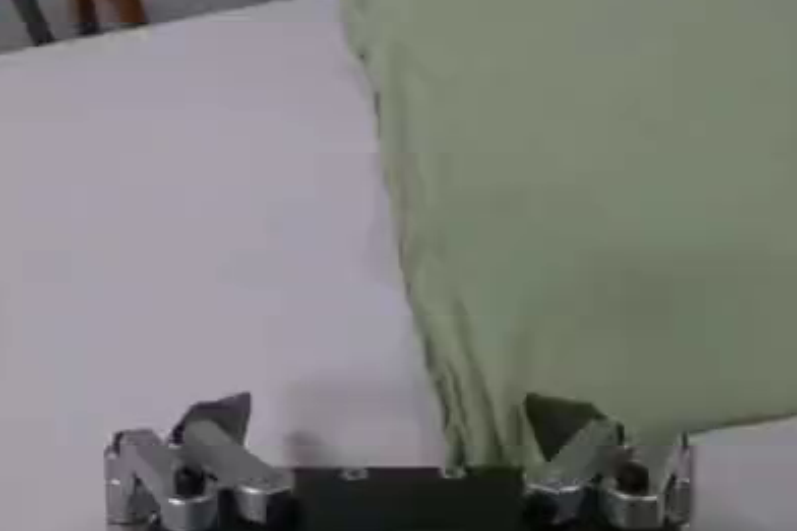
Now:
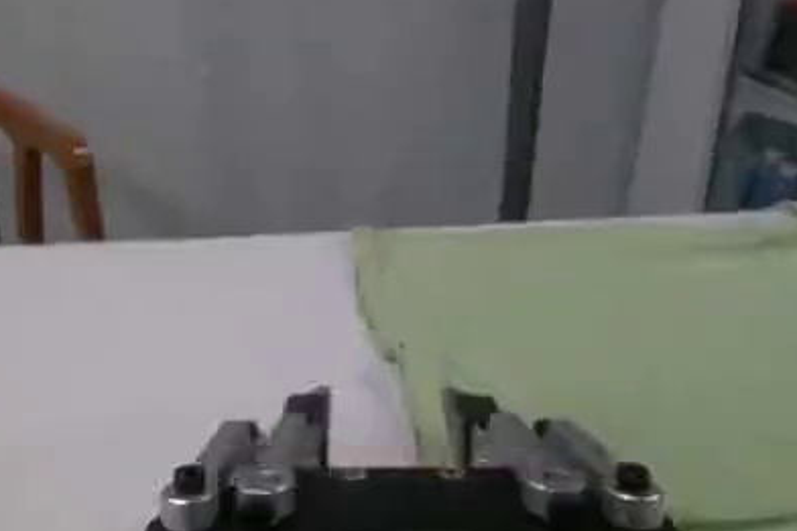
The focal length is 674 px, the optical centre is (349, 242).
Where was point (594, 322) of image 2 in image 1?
[522, 21]
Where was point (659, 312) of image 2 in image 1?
[576, 8]
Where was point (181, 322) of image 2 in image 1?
[219, 63]
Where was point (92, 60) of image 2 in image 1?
out of view
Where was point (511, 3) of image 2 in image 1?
out of view
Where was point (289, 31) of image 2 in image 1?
out of view
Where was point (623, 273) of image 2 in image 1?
out of view
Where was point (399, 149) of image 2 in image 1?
out of view
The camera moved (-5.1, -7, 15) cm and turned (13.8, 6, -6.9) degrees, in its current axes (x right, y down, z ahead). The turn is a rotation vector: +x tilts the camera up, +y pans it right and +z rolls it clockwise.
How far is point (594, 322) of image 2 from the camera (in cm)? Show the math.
Same point in image 1: (522, 21)
Lens distortion: small
With the camera's turn undone = (522, 21) rotated by (-13.8, -6, 6.9) degrees = (457, 210)
Disparity in x = 457 - 594 = -137 px
Pixels from centre = 457 - 349 = 108 px
Depth = (focal length · move right - pixels from centre · move ahead) / disparity = (674 · (-5.1) - 108 · 15) / (-137) = (-3437.4 - 1620) / (-137) = -5057.4 / (-137) = 36.9 cm
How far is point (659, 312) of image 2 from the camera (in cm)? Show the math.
Same point in image 1: (576, 8)
Lens distortion: small
With the camera's turn undone = (576, 8) rotated by (-13.8, -6, 6.9) degrees = (506, 205)
Disparity in x = 506 - 659 = -153 px
Pixels from centre = 506 - 349 = 157 px
Depth = (focal length · move right - pixels from centre · move ahead) / disparity = (674 · (-5.1) - 157 · 15) / (-153) = (-3437.4 - 2355) / (-153) = -5792.4 / (-153) = 37.9 cm
